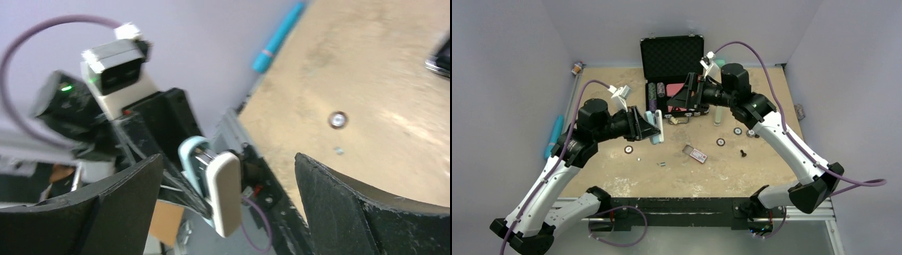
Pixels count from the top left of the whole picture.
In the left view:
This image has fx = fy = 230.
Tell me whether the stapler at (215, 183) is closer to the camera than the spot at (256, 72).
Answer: yes
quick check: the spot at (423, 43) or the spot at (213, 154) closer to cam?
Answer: the spot at (213, 154)
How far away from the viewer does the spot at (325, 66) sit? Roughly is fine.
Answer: 55 cm
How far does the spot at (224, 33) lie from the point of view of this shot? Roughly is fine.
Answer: 67 cm
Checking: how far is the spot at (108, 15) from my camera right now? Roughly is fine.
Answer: 55 cm
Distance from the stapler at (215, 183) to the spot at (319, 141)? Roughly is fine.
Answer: 41 cm
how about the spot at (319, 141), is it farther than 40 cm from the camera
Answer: yes
